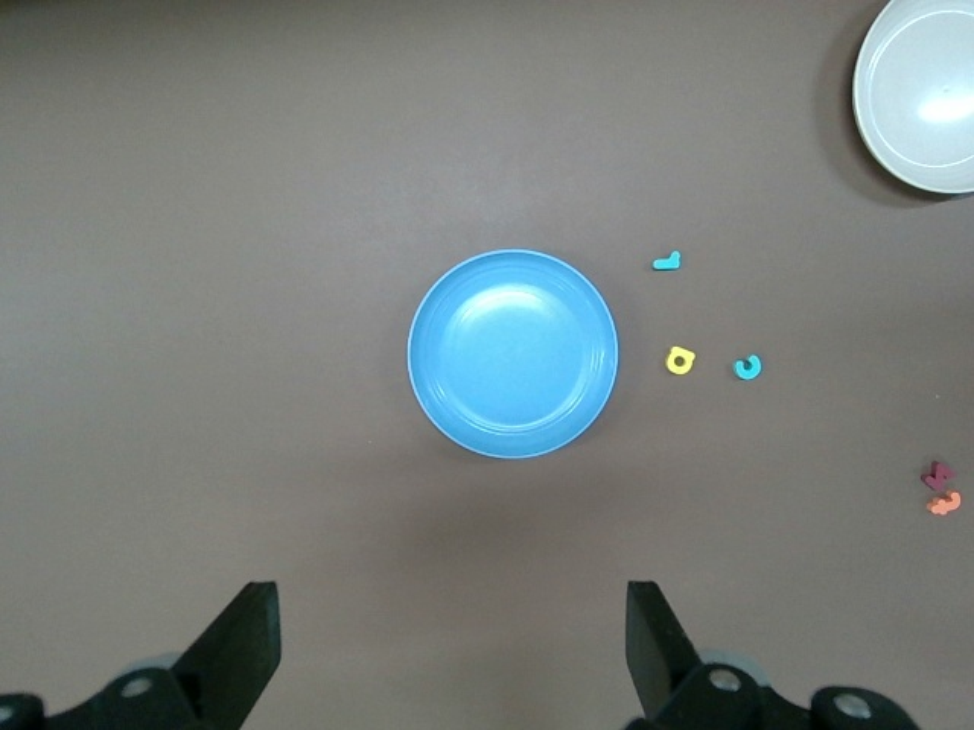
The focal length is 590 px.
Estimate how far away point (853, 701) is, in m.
0.095
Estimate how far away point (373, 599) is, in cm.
60.5
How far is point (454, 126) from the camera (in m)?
0.552
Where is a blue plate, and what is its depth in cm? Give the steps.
Pixel: (512, 356)
Edge pixels: (408, 354), (617, 354)
Apparent size = 617 - 408 = 209 px
Actual size ≈ 19.7 cm
Depth = focal length * actual size / apparent size = 590 * 19.7 / 209 = 55.6 cm
